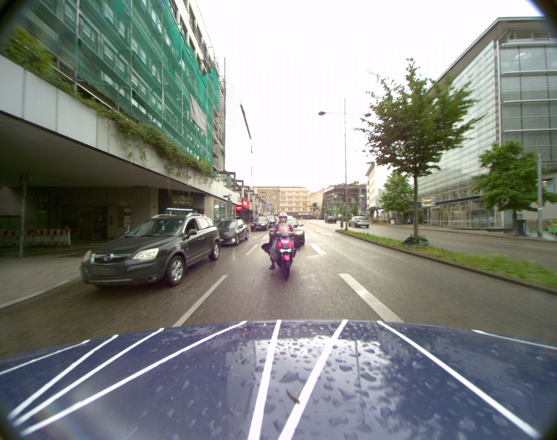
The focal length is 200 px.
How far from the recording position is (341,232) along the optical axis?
650 inches

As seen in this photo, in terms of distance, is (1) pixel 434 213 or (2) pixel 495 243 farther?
(1) pixel 434 213

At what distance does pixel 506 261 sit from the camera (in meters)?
5.07

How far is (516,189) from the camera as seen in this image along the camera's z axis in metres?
14.5

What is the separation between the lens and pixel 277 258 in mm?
4981

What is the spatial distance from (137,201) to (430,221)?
1834 inches

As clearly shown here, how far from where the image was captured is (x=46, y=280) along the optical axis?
18.2 ft

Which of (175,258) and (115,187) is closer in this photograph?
(175,258)

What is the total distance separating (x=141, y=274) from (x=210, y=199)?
1664cm

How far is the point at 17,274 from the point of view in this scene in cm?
588

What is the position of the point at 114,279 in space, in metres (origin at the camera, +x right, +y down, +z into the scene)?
(-3.06, 1.06, 3.63)

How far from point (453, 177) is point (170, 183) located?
38.6 m

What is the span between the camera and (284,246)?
17.2ft

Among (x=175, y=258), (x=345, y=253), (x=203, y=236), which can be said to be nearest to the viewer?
(x=175, y=258)

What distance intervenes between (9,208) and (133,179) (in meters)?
12.8

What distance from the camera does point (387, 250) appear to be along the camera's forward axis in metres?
8.65

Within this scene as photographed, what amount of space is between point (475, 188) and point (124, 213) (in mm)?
29360

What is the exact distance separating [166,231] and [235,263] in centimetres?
256

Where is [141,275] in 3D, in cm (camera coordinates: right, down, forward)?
(-269, 104, 380)

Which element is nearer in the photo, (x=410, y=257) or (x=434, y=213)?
(x=410, y=257)

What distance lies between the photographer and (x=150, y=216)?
626 inches

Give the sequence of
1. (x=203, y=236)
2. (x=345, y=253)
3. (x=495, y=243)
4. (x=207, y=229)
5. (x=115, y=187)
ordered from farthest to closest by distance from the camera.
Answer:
(x=115, y=187), (x=495, y=243), (x=345, y=253), (x=207, y=229), (x=203, y=236)

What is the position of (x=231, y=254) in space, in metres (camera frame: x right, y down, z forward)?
(-2.23, 1.50, 9.14)
